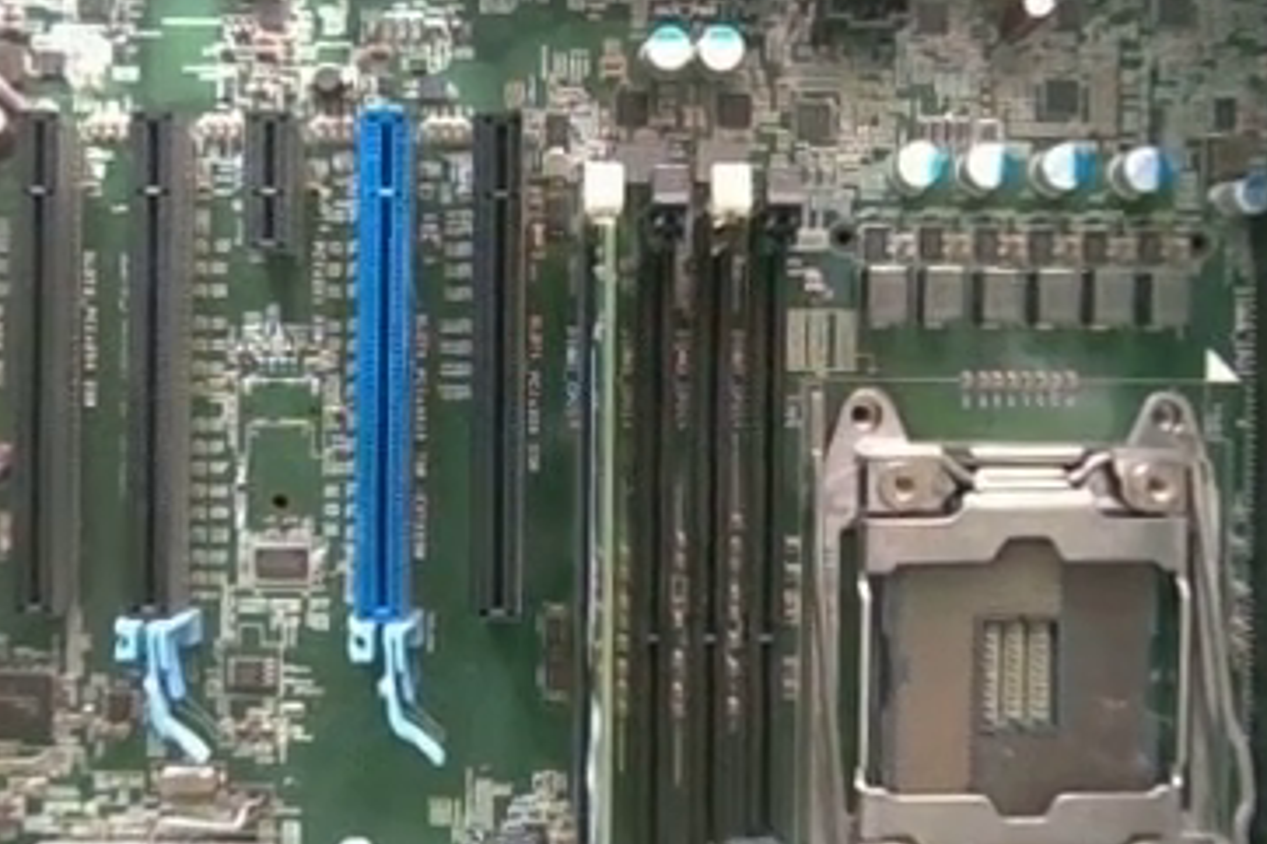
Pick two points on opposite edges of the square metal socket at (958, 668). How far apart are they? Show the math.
Physical size ≈ 7.9 cm
Edges: (806, 668), (1226, 668)
Size in the image = 1226 - 806 = 420 px
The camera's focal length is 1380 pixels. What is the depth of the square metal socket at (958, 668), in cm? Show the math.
Distance from the camera = focal length * physical size / size in the image = 1380 * 7.9 / 420 = 26.0 cm
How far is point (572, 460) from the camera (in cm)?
25.4
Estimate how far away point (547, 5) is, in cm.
25.4
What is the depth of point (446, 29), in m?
0.254
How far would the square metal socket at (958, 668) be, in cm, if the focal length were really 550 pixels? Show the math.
Distance from the camera = focal length * physical size / size in the image = 550 * 7.9 / 420 = 10.3 cm
